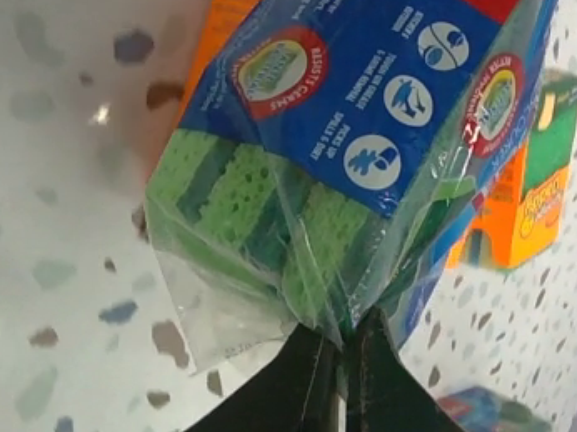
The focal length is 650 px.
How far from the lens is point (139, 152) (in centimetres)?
25.4

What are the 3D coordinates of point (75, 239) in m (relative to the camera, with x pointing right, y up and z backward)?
(-0.076, -0.008, -0.248)

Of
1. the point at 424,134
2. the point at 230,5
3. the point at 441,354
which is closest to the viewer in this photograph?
the point at 424,134

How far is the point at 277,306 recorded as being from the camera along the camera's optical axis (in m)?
0.136

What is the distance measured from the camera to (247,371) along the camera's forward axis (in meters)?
0.332

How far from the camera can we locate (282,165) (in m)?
0.132

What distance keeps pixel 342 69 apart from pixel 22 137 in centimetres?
13.1

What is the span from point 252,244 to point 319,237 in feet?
0.044

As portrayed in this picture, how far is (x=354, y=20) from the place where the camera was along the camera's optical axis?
13.9 cm

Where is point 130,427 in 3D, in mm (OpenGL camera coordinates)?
(-66, -91, -292)

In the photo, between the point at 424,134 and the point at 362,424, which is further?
the point at 424,134

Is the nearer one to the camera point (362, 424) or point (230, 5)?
point (362, 424)

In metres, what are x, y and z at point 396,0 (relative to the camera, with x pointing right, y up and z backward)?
(0.023, 0.047, -0.139)

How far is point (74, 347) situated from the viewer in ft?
0.856

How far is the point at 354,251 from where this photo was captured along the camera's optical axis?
12.5 centimetres

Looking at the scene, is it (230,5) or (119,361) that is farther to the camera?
(119,361)

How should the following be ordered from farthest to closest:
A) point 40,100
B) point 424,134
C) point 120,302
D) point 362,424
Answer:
1. point 120,302
2. point 40,100
3. point 424,134
4. point 362,424

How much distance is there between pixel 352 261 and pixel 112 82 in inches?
5.77

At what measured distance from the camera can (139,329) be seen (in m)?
0.279

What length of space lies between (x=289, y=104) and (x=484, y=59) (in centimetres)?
4.2

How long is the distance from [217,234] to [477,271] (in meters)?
0.379

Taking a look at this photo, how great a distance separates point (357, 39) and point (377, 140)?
2.4 centimetres

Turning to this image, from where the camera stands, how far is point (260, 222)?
131 mm
